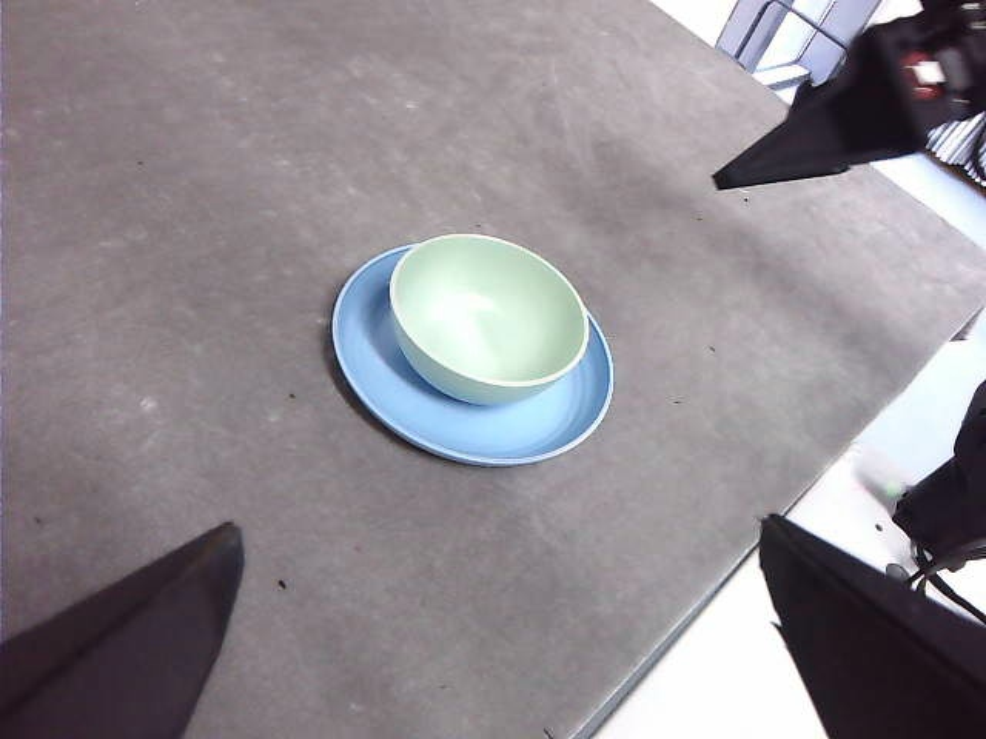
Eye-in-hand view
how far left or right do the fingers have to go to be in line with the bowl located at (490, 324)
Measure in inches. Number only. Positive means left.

0.5

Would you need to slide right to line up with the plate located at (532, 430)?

yep

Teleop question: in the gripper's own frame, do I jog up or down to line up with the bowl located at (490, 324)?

down

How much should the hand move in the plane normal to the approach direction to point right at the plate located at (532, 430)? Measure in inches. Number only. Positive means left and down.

(-0.7, 5.2)

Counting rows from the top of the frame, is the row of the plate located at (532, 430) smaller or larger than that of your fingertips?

smaller

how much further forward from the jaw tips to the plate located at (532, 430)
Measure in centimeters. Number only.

32.3

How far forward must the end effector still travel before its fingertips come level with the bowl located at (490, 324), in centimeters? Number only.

40.3

